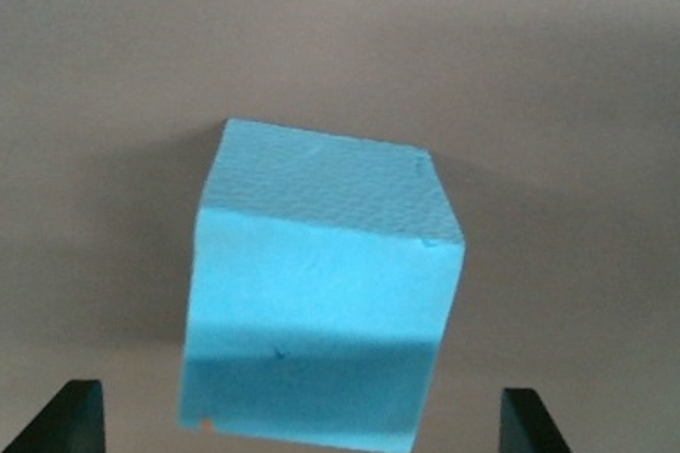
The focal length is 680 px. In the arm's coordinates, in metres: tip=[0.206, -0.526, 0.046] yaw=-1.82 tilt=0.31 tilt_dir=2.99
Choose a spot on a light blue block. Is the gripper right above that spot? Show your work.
Light blue block: pixel (321, 290)
Going straight down, the gripper lands at: (303, 419)
Error right in the picture ≈ 0.006 m
Error up in the picture ≈ 0.042 m
Picture right, in the arm's axes = (cos(yaw), sin(yaw)) = (cos(-1.82), sin(-1.82)) = (-0.247, -0.969)
Picture up, in the arm's axes = (-sin(yaw), cos(yaw)) = (0.969, -0.247)
Move = error right × picture right + error up × picture up = 0.006 × (-0.247, -0.969) + 0.042 × (0.969, -0.247) = (0.039, -0.016) m
Goal = tip + move = (0.206, -0.526) + (0.039, -0.016) = (0.245, -0.542) m
Distance to move = √(0.039² + (-0.016)²) = 0.042 m
Lined up (within 0.02 m)? 0.042 ≥ 0.02, so no
